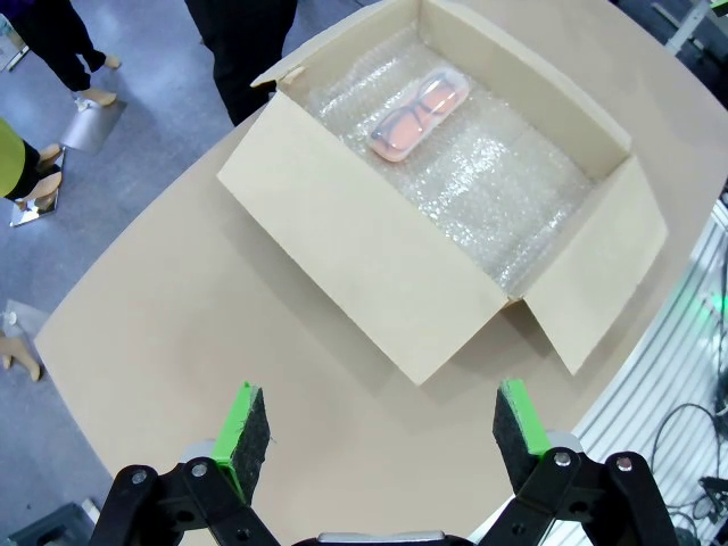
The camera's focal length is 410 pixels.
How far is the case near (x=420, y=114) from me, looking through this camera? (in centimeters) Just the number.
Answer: 50.2
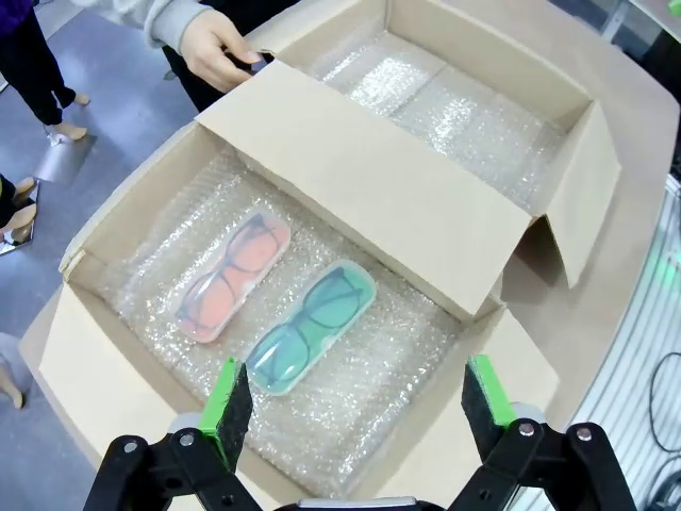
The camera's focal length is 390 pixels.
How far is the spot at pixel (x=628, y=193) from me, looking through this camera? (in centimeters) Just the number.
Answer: 48.3
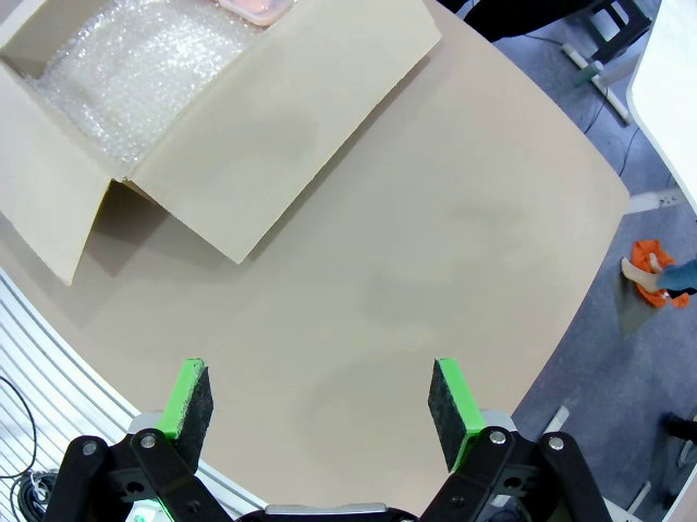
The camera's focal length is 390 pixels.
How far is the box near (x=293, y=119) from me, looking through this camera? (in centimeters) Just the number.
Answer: 32.9
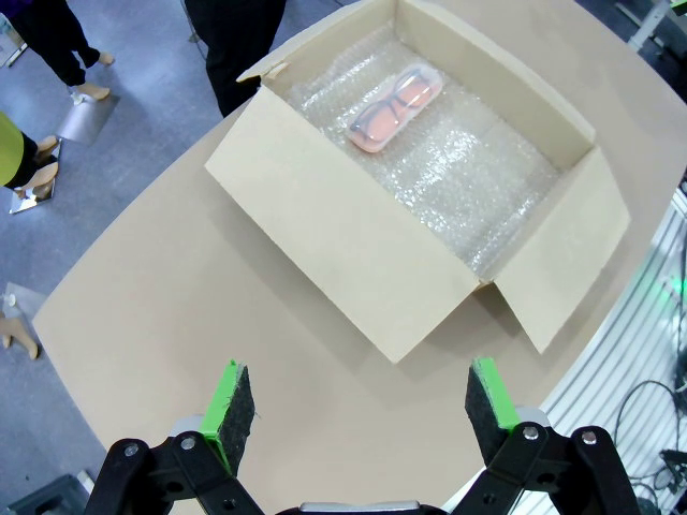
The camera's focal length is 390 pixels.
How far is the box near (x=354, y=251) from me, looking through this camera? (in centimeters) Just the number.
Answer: 40.9
